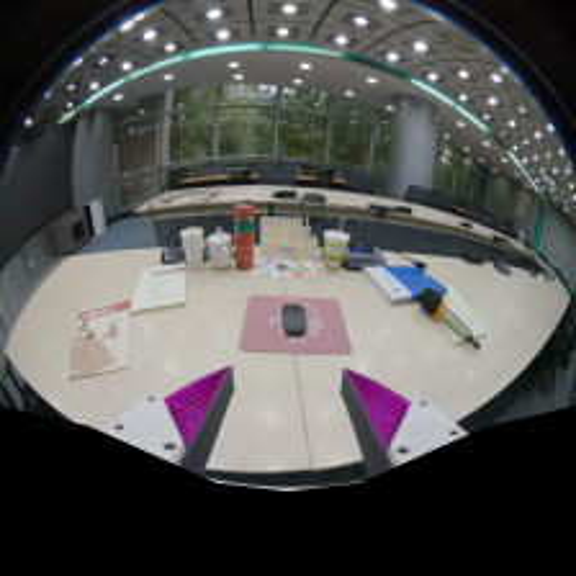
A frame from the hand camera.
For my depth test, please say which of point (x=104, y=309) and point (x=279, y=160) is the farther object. Point (x=279, y=160).
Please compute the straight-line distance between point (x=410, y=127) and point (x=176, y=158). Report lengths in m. 5.02 m.
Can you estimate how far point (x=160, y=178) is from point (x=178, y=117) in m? 1.59 m.
